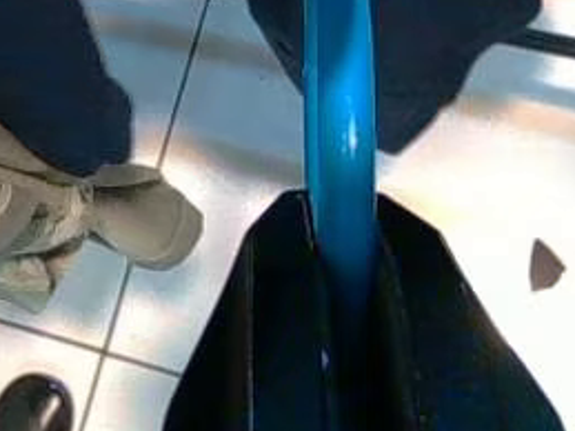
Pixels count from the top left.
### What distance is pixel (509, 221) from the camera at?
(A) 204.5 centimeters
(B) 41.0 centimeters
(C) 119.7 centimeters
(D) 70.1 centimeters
D

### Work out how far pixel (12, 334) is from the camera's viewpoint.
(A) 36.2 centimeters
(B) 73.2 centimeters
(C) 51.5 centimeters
B

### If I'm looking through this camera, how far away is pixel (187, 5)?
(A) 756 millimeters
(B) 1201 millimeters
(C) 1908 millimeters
A

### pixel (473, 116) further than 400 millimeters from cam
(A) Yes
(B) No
A

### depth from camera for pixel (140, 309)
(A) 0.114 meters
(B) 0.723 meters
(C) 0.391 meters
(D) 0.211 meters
B

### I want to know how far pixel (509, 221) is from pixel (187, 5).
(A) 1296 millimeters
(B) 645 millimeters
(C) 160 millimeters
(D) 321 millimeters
D

